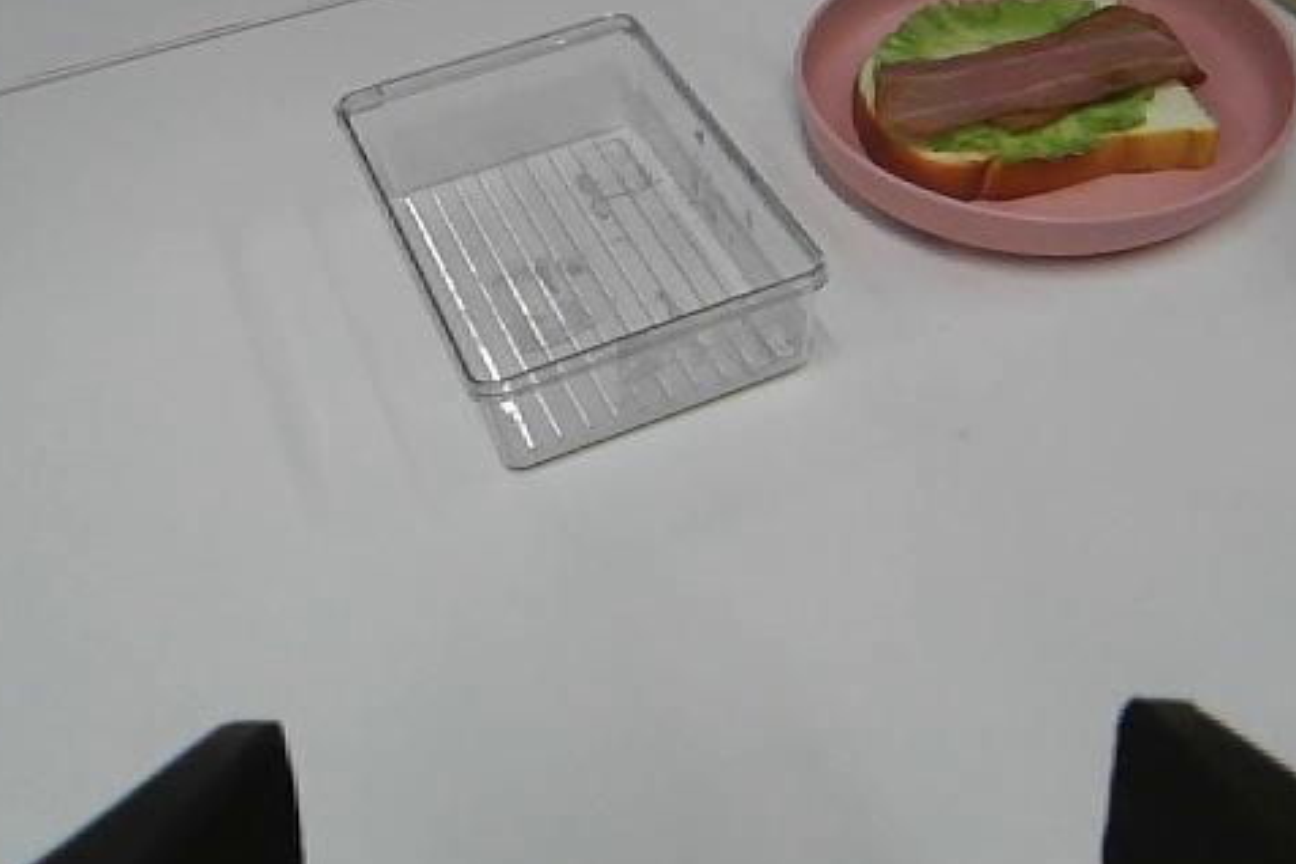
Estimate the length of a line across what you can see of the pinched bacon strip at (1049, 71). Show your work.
Actual size ≈ 13.1 cm
Endpoints: (879, 115), (1179, 39)
Size in the image = sqrt((1179 - 879)^2 + (115 - 39)^2) = 309 px
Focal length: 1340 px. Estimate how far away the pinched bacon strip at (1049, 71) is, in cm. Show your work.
Distance from the camera = focal length * actual size / size in the image = 1340 * 13.1 / 309 = 56.8 cm
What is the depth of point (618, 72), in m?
0.586
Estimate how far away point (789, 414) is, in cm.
48.7
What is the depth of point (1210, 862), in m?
0.100
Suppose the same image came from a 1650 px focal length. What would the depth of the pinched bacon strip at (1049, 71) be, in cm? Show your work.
Distance from the camera = focal length * actual size / size in the image = 1650 * 13.1 / 309 = 70.0 cm
